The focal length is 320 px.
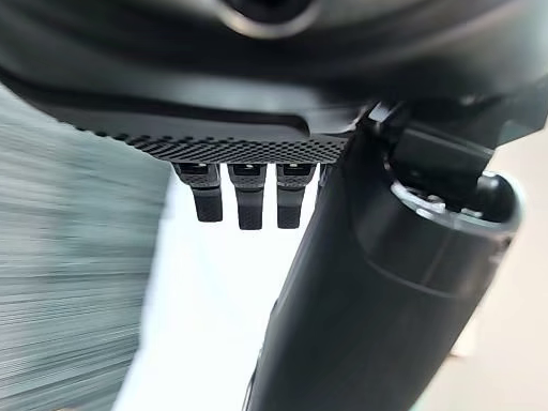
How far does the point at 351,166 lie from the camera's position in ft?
0.216

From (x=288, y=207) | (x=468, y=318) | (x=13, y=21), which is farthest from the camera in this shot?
(x=288, y=207)

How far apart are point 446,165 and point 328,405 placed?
0.060 metres

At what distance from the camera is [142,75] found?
5.2 cm

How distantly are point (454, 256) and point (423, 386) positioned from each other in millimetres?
34

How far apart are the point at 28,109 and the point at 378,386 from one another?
73.2 centimetres

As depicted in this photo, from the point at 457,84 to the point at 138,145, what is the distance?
0.063 metres

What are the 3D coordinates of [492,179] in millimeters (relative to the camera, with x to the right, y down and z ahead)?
(46, -5, 68)

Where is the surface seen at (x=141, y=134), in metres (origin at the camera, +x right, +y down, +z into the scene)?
(-0.027, -0.014, 0.067)

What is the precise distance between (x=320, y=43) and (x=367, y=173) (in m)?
0.025

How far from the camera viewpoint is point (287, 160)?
90 millimetres

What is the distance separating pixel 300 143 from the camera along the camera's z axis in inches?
2.95

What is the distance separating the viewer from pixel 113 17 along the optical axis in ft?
0.145

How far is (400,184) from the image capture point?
6.2cm

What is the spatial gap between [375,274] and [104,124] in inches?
2.32

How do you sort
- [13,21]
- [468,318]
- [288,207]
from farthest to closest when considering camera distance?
[288,207], [468,318], [13,21]

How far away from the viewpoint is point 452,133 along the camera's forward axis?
60 mm

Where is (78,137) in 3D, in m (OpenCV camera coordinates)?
(-0.399, -0.137, 0.676)

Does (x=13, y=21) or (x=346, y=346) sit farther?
(x=346, y=346)

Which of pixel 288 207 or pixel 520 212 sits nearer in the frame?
pixel 520 212

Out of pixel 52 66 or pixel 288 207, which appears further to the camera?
pixel 288 207

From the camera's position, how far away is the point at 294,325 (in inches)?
2.89

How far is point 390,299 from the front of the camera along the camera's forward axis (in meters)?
0.063
